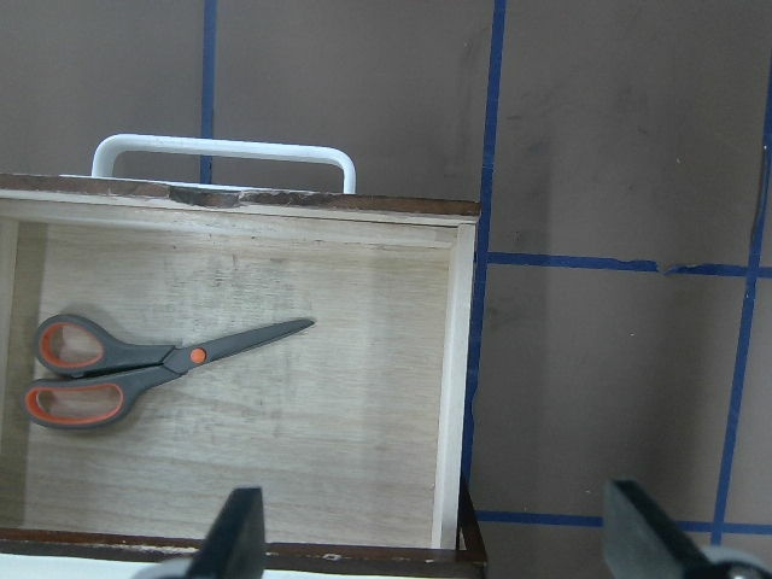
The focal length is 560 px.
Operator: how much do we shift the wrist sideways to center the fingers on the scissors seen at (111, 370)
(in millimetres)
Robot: 195 mm to the left.
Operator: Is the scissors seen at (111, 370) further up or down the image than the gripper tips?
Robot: Up.
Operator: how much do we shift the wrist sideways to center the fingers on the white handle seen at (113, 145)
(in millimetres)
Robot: 183 mm to the left.
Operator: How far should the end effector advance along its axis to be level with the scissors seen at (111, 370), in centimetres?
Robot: 20.7 cm.
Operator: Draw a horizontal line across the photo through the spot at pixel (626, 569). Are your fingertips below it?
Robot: No.
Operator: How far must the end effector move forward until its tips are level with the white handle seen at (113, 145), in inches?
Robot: 7.8 in.
